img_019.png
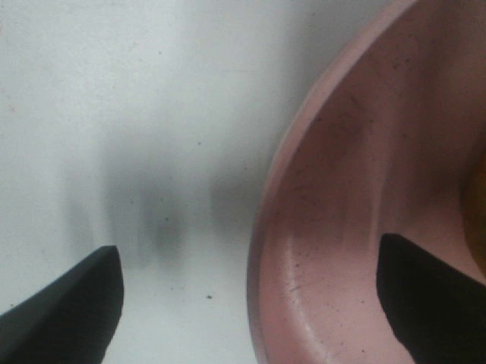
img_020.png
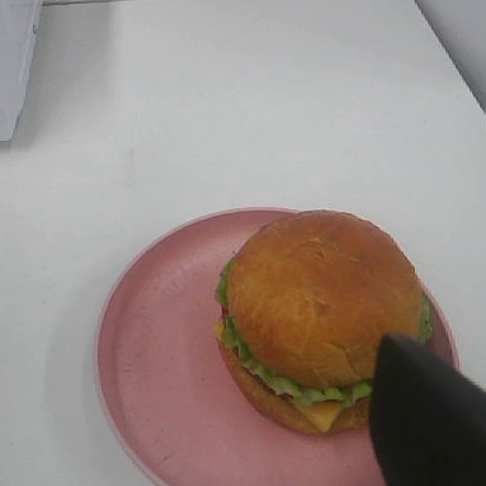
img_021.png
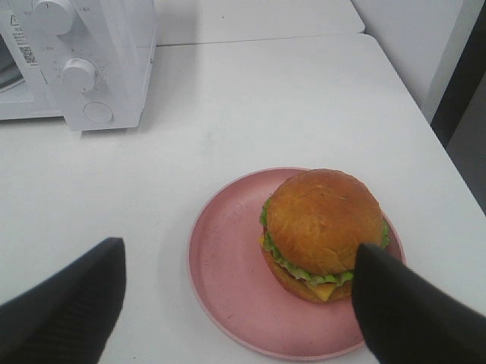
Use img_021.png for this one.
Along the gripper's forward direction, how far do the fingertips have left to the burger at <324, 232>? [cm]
Around 16.7 centimetres

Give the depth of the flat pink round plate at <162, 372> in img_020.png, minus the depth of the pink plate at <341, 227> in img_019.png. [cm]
26.0 centimetres

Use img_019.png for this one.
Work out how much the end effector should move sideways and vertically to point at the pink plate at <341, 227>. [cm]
Right by 3.4 centimetres and up by 0.6 centimetres

